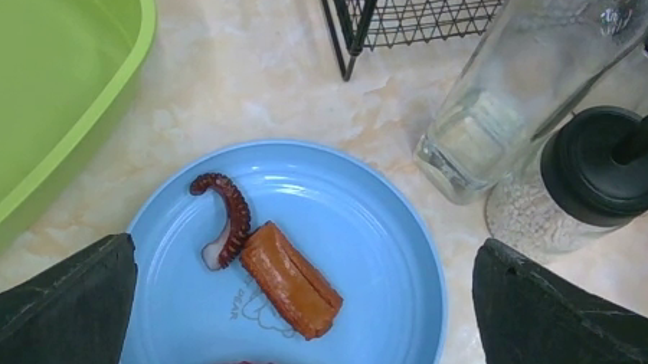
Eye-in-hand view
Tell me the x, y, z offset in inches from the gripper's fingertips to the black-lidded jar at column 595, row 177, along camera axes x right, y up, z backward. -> (5.9, 0.7, -6.5)
